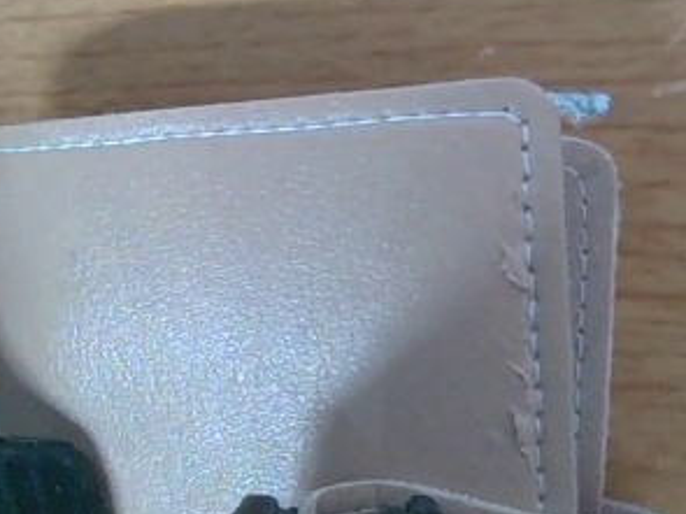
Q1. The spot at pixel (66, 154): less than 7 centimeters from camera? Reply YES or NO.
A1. NO.

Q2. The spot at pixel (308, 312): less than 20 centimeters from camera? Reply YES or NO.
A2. YES.

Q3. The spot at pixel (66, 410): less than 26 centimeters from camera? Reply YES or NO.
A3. YES.

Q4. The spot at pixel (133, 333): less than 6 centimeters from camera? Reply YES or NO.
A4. NO.

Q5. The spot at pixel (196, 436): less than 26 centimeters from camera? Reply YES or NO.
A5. YES.

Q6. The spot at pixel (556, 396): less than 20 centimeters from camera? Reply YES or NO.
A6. YES.

